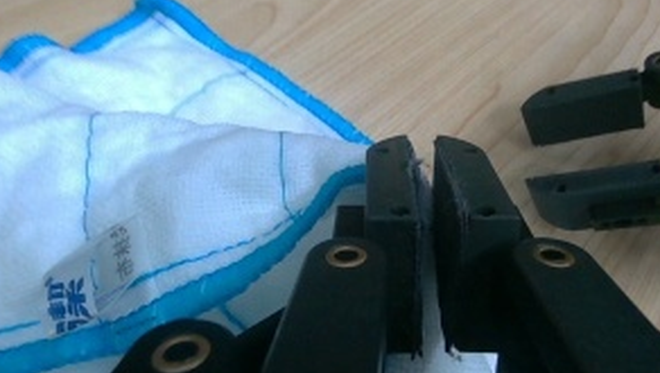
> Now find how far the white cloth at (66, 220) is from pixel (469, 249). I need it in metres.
I get 0.102 metres.
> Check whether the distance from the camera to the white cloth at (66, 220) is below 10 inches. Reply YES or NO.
YES
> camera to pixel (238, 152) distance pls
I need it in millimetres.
Estimated at 151 millimetres.
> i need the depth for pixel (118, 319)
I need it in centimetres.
Somewhere near 11.3 centimetres.
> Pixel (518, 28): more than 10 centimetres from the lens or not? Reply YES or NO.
YES
